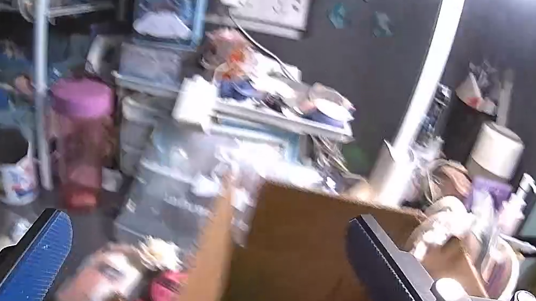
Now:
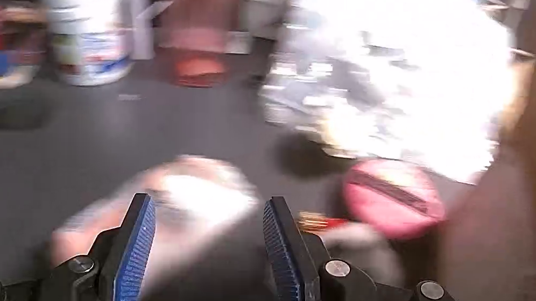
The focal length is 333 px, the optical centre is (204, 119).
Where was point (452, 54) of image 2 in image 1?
hidden
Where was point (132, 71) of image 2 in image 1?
[38, 198]
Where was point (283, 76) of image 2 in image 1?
[130, 211]
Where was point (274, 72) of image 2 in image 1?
[125, 208]
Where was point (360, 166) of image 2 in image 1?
[166, 273]
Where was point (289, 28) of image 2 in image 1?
[137, 179]
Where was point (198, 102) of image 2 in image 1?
[77, 224]
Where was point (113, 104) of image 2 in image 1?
[24, 219]
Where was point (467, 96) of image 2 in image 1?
hidden
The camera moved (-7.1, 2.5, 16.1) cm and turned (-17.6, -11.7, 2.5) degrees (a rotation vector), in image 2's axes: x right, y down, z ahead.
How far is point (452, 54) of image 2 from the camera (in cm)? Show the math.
Same point in image 1: hidden, so can't triangulate
Depth by eye ≈ 23.4 cm
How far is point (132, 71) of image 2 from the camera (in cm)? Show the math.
Same point in image 1: (38, 198)
Lens distortion: too large to triangulate
Depth by eye ≈ 31.9 cm
